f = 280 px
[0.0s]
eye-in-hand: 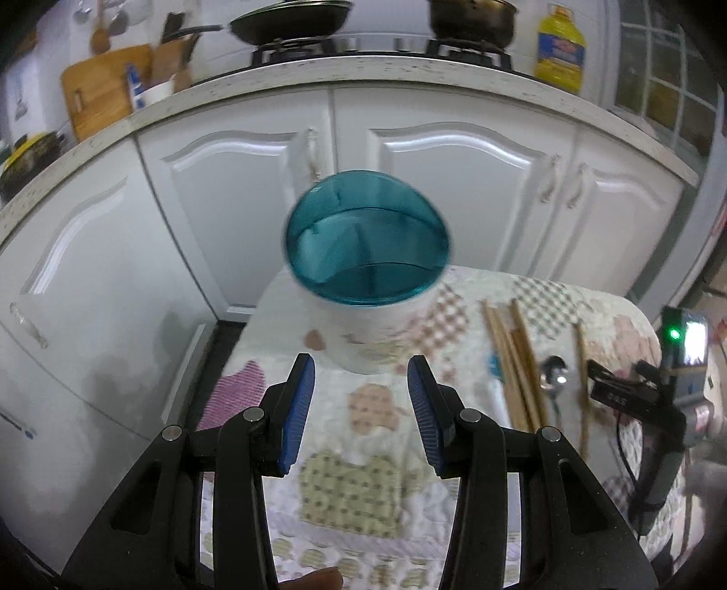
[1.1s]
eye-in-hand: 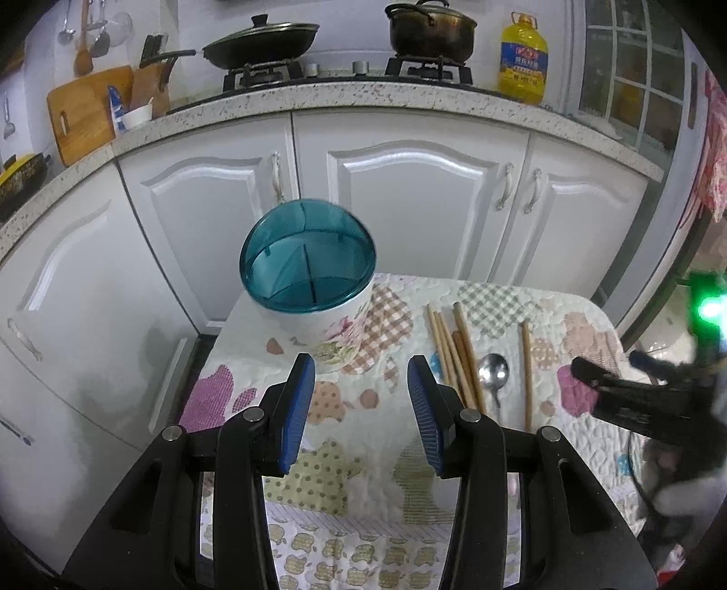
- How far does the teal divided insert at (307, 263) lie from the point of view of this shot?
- Roughly 287 mm from the viewpoint.
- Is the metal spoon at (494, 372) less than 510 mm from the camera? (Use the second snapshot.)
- yes
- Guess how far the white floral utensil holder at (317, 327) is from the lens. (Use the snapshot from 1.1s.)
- About 219 mm.
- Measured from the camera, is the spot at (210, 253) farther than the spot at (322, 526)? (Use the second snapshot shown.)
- yes
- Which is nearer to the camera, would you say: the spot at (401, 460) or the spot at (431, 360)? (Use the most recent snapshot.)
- The spot at (401, 460) is the nearer one.
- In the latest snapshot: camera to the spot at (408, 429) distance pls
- Its depth is about 244 mm.
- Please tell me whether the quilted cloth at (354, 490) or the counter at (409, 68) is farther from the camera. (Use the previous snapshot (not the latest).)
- Looks like the counter.
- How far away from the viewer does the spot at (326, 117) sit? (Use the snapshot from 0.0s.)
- Maybe 389 mm.
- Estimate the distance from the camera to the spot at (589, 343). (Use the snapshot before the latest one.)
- 256 mm from the camera.
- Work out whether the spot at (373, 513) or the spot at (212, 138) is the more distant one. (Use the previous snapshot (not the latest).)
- The more distant is the spot at (212, 138).
